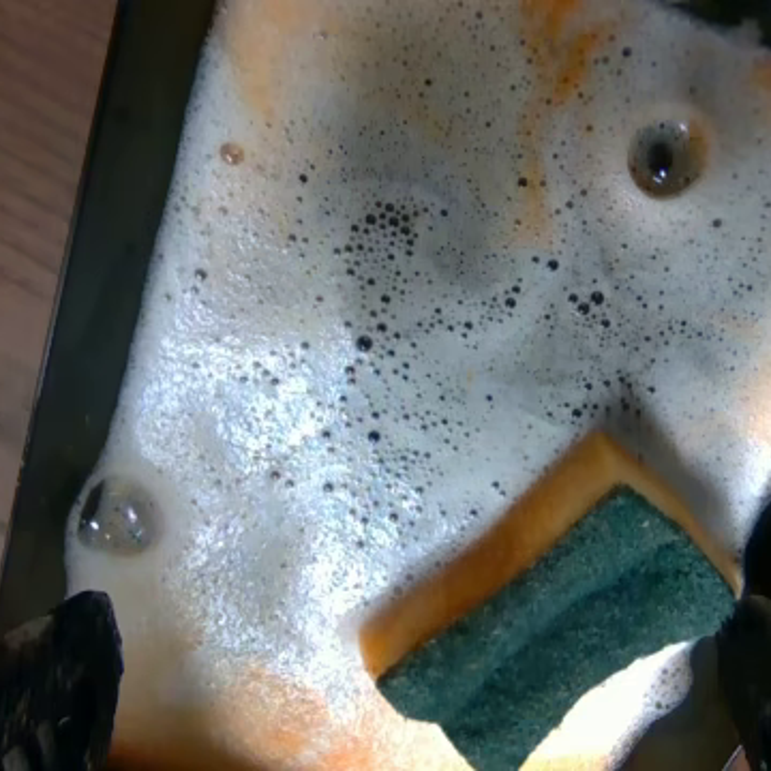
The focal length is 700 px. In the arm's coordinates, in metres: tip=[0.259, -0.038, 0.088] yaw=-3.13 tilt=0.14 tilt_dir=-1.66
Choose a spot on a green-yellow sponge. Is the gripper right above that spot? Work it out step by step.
Green-yellow sponge: pixel (575, 622)
Where the gripper would land: (413, 404)
Offset right in the image ~ 0.041 m
Offset up in the image ~ -0.048 m
Image right, in the arm's axes = (cos(yaw), sin(yaw)) = (cos(-3.13), sin(-3.13)) = (-1.000, -0.012)
Image up, in the arm's axes = (-sin(yaw), cos(yaw)) = (0.012, -1.000)
Move = offset right * image right + offset up * image up = 0.041 * (-1.000, -0.012) + (-0.048) * (0.012, -1.000) = (-0.042, 0.048) m
New position = tip + move = (0.259, -0.038) + (-0.042, 0.048) = (0.217, 0.010) m
Length of the move = sqrt((-0.042)**2 + 0.048**2) = 0.064 m
Lined up (within 0.02 m)? 0.064 >= 0.02, so no
